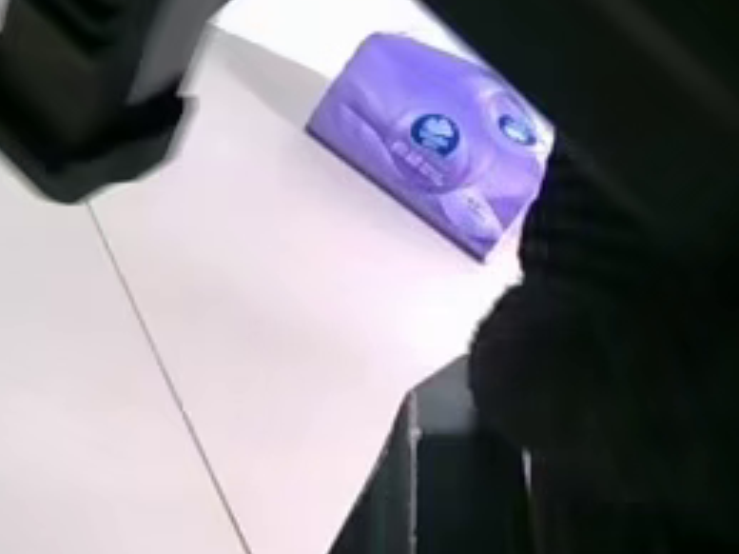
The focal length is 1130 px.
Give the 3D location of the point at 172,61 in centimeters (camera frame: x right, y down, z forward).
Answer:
(-1.8, -2.0, 10.3)

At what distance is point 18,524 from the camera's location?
0.816ft

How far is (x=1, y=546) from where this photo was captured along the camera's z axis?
0.240 metres

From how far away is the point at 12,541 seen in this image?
24.3 cm

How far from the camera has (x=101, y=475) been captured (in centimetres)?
27.9

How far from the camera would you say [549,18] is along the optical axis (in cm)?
5.1

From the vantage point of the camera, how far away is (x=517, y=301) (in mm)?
72

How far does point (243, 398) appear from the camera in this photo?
348 millimetres

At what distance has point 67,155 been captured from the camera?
11.2 centimetres

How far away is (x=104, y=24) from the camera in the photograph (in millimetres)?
97

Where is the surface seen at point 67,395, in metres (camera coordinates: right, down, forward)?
(-0.079, 0.031, 0.298)

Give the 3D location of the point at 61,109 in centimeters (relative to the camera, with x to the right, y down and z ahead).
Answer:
(-2.9, -1.6, 10.9)
